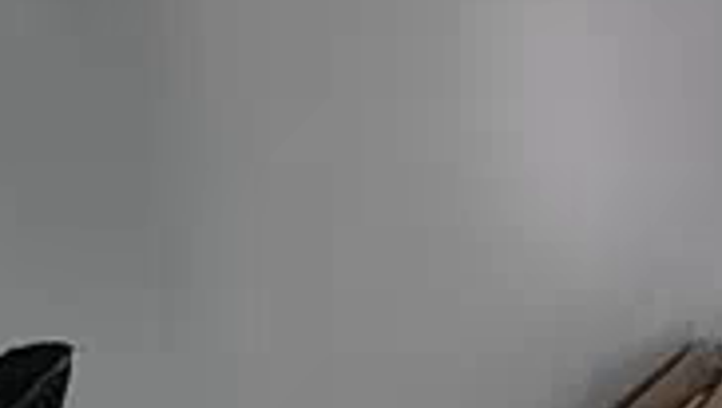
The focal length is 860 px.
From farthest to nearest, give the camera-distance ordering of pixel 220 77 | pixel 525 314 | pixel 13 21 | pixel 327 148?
pixel 525 314 → pixel 327 148 → pixel 220 77 → pixel 13 21

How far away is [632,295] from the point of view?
1.380 ft

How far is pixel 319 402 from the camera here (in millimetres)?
354

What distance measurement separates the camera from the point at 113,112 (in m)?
0.259

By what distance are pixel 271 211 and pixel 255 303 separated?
0.121ft

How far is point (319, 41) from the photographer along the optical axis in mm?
279

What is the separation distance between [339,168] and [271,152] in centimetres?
2.7

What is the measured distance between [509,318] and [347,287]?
91 millimetres

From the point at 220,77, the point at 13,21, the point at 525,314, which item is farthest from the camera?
the point at 525,314

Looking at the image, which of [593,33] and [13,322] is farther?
[593,33]

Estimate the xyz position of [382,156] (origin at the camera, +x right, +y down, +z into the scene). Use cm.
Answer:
(0.8, -1.8, 31.2)

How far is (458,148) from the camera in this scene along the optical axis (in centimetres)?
32.6

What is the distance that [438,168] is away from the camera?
0.327m

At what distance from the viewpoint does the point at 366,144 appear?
0.306 metres

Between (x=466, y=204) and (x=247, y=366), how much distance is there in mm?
104

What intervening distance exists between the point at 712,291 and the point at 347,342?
0.220 m

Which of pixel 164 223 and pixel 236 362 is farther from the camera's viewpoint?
pixel 236 362

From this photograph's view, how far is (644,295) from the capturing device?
425 mm

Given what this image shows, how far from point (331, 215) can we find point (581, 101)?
0.115m

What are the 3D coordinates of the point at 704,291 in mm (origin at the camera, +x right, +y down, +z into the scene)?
(182, 46, 450)

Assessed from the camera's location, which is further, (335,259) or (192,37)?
(335,259)

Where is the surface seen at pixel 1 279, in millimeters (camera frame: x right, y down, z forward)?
(-107, 22, 267)

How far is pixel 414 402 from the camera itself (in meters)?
0.381
